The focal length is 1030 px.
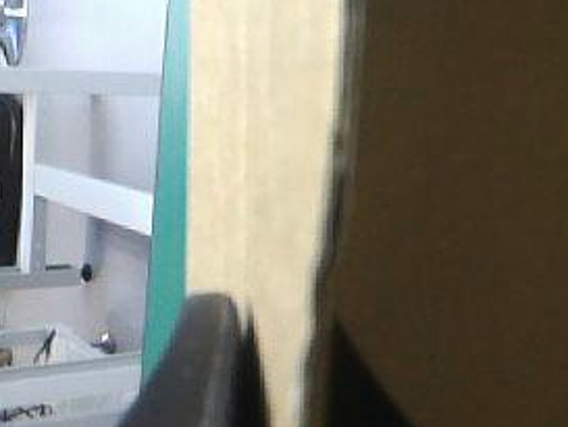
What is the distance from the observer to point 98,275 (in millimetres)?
2438

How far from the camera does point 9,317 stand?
2892 mm

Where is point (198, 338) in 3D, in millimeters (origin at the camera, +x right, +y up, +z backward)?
(-9, -12, -105)

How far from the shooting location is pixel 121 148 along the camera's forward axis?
223.6 cm

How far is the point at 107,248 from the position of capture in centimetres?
238.7

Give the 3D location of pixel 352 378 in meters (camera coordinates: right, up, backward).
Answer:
(0.006, -0.015, -0.098)

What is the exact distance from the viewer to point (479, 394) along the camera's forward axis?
170 mm

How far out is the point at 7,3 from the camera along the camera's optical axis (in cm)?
291.2

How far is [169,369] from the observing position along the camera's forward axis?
3.91 inches

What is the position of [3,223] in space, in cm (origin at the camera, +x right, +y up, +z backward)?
(-68.4, -2.5, -250.7)

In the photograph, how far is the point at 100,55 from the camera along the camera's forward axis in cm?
242.1

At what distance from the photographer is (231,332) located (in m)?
0.108
